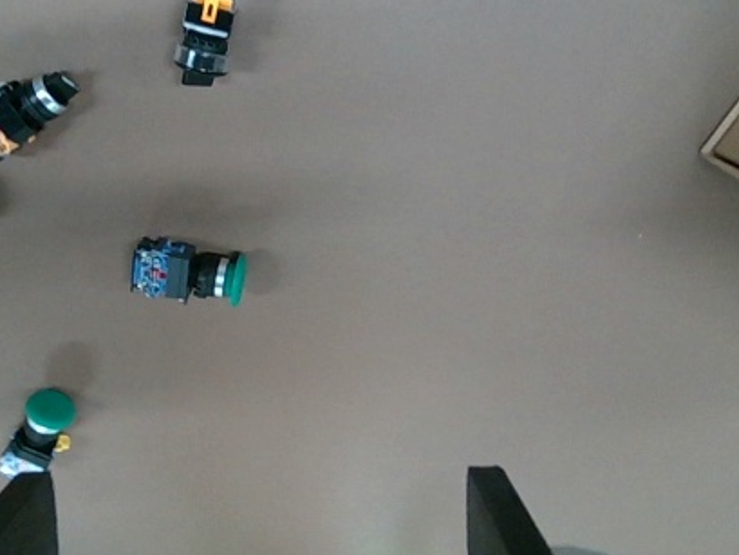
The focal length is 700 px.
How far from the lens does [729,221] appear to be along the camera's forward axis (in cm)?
52.8

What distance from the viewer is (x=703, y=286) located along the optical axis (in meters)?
0.550

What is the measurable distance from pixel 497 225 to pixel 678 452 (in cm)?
26.8

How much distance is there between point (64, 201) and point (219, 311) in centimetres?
13.9

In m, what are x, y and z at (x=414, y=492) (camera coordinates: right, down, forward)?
(0.037, 0.183, 0.617)

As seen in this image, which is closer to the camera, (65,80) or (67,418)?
(65,80)

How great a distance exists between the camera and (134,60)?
441mm

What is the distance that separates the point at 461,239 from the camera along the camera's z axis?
1.696 ft

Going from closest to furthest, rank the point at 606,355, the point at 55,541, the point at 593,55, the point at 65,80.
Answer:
the point at 55,541, the point at 65,80, the point at 593,55, the point at 606,355

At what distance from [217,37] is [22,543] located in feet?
1.114

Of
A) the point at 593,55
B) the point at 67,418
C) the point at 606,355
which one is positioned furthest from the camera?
the point at 606,355

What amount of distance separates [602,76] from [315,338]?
0.278 meters

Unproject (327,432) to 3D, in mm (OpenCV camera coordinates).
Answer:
(-35, 127, 584)

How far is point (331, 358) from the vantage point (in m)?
0.553

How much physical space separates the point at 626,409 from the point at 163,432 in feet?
1.240

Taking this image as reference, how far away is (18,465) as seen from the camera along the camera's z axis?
0.540 m

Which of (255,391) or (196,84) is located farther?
(255,391)

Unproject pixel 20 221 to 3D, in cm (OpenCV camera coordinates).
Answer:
(-25.2, -4.0, 48.3)

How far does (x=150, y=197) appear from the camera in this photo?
48.4 cm

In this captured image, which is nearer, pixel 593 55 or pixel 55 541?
pixel 55 541

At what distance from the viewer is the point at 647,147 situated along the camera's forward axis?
19.58 inches

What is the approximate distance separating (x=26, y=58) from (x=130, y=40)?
2.83 inches

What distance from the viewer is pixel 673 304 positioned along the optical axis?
1.822ft
